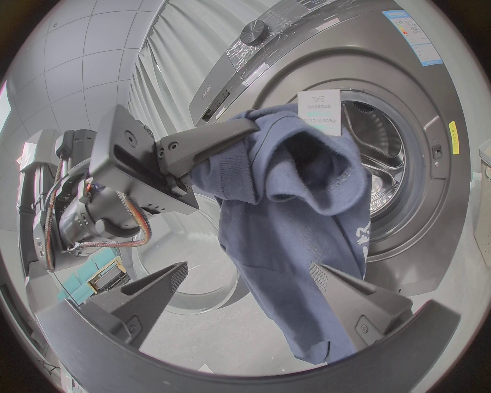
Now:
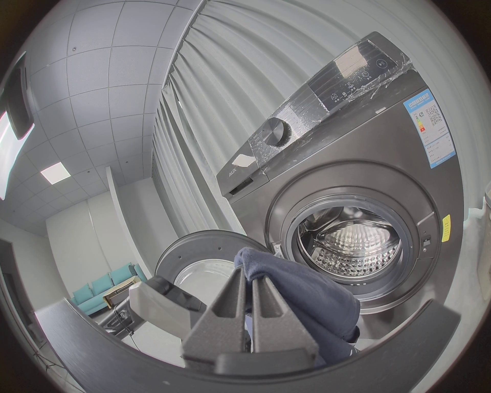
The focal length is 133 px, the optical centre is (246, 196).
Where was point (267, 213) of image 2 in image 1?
hidden
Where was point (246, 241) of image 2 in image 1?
hidden
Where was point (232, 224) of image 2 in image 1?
hidden
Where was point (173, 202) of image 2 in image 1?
hidden
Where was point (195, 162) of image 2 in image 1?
[171, 124]
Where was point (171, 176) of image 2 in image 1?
hidden
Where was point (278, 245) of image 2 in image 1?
hidden
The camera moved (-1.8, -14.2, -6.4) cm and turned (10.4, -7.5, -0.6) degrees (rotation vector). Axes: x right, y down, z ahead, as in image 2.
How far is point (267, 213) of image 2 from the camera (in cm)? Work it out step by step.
Match in image 1: hidden, so can't triangulate
Depth ≈ 37.2 cm
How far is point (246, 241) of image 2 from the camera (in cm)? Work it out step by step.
Match in image 1: hidden, so can't triangulate
Depth ≈ 38.3 cm
